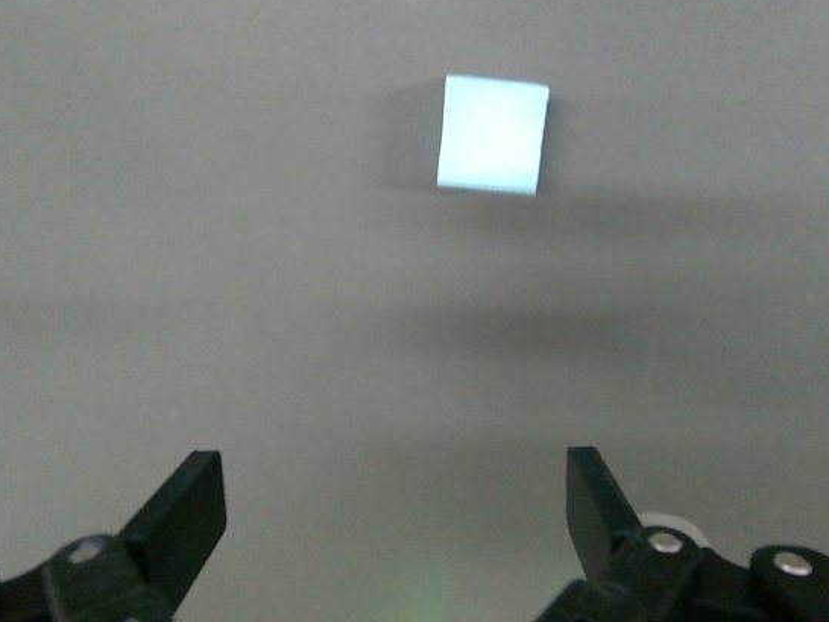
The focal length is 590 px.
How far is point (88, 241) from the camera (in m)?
0.43
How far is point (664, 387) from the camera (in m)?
0.46
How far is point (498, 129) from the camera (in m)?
0.34
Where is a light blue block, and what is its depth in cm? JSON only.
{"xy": [492, 117], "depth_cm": 33.4}
